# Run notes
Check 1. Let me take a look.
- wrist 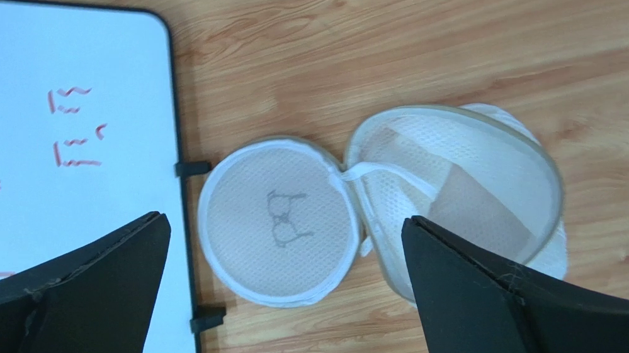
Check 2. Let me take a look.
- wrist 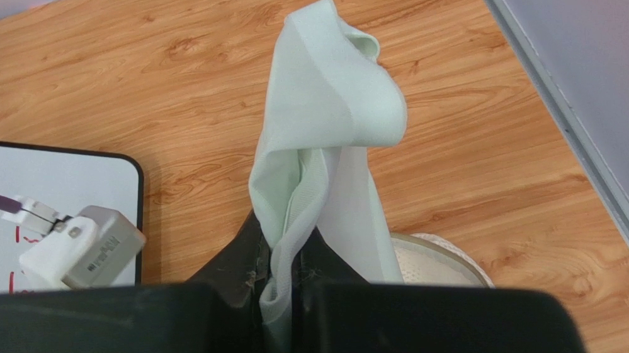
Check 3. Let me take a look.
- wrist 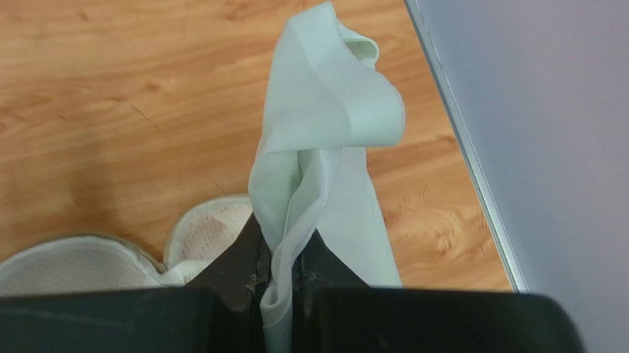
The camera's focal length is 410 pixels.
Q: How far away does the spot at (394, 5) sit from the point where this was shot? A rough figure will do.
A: The camera is 0.41m from the spot at (394, 5).
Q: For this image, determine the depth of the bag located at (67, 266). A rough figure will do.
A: I'd say 0.29m.
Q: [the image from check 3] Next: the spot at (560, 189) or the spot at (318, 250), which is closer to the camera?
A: The spot at (318, 250) is closest.
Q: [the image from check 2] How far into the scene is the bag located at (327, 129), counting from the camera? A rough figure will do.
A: Roughly 0.09m.
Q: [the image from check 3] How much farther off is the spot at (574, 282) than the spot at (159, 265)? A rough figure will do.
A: Around 0.09m deeper.
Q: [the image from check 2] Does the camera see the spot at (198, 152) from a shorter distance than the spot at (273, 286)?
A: Nope.
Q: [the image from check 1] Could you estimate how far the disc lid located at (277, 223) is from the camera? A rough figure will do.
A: 0.39m or so.
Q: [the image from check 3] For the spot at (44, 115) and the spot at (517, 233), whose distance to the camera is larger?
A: The spot at (517, 233) is further.
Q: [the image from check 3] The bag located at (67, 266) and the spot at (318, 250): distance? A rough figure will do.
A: roughly 0.27m
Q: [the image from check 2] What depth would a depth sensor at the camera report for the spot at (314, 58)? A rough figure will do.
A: I'd estimate 0.10m.
